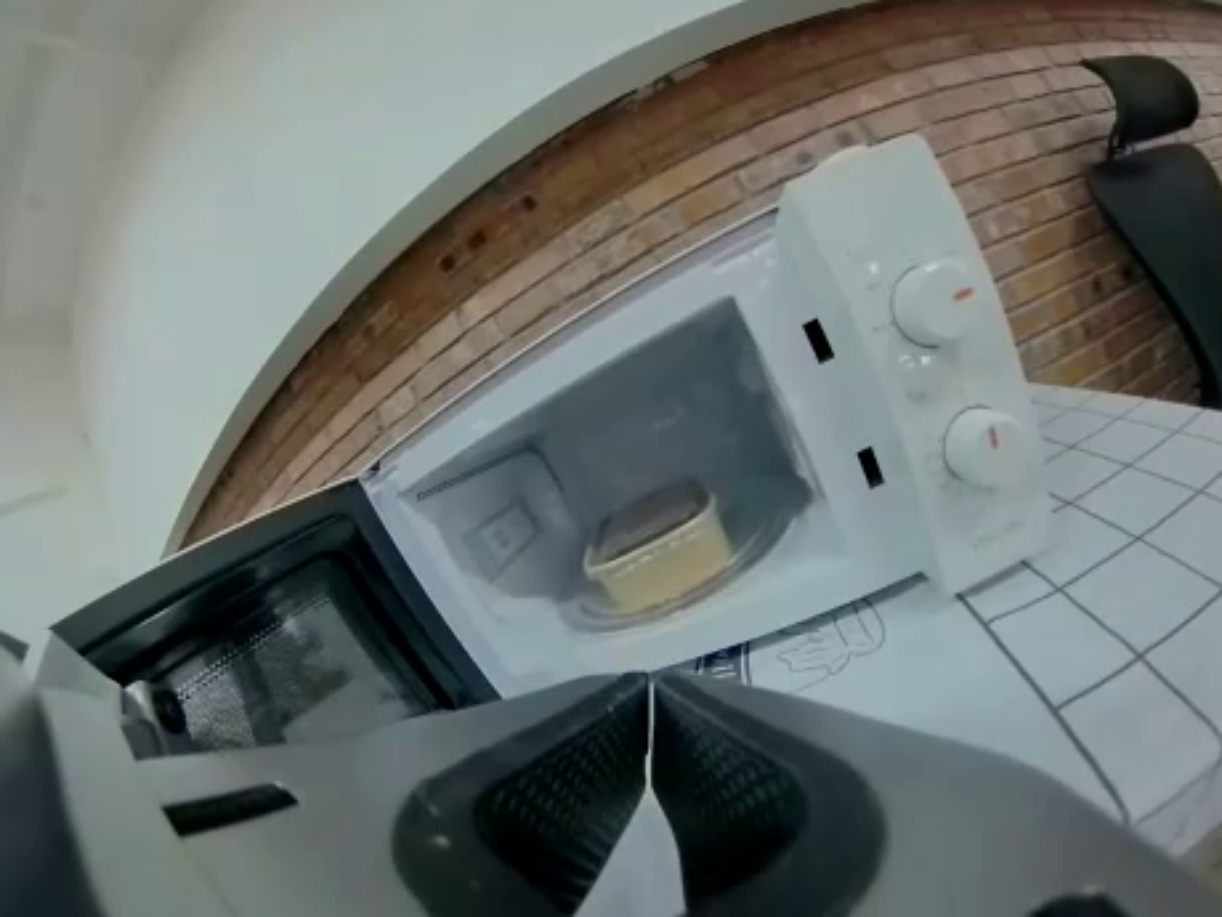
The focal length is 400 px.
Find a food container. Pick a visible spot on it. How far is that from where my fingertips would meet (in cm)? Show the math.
Where the fingertips would meet: at (620, 672), depth ≈ 10.7 cm
Food container: at (657, 548), depth ≈ 28.8 cm
Ahead = object depth − fingertip depth = 28.8 − 10.7 = 18.1 cm
Right of the fingertips ≈ 1.6 cm
Down from the fingertips ≈ -0.6 cm
Distance = √(ahead² + right² + down²) = √(18.1² + 1.6² + (-0.6)²) = 18.2 cm
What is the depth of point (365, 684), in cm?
23.2
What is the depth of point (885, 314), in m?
0.165
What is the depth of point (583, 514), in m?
0.553
